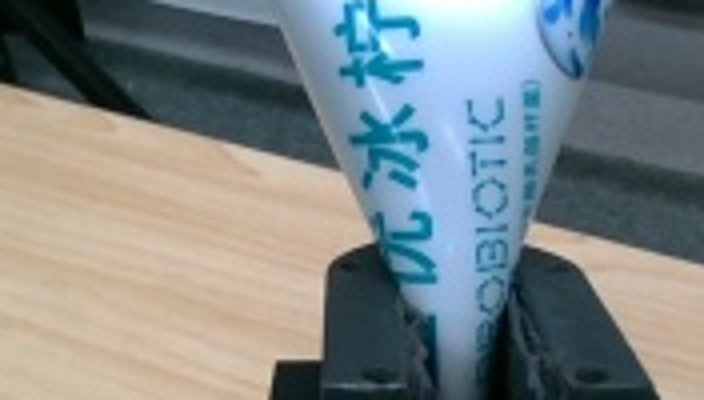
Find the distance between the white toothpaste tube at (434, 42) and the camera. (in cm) From the lens, the white toothpaste tube at (434, 42) is about 8.2 cm away.
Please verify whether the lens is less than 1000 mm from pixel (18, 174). Yes.
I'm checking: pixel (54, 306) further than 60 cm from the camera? No.
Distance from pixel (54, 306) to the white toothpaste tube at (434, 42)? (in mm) The vector from the white toothpaste tube at (434, 42) to pixel (54, 306) has a length of 310 mm.
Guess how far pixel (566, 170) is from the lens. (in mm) Pixel (566, 170) has a depth from the camera of 1319 mm.
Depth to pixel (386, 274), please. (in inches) In camera coordinates, pixel (386, 274) has a depth of 3.8 in.
